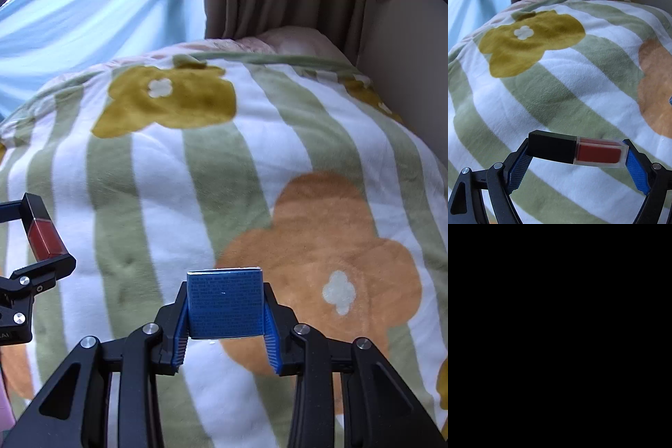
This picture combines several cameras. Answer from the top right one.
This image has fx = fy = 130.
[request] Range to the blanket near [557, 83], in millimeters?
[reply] roughly 207 millimeters
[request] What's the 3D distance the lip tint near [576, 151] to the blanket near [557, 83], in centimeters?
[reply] roughly 14 centimeters
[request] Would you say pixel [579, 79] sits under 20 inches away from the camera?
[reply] yes
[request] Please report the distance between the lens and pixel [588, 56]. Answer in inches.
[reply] roughly 8 inches
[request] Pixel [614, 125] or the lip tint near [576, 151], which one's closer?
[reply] the lip tint near [576, 151]
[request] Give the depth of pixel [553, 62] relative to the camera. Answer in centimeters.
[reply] roughly 22 centimeters
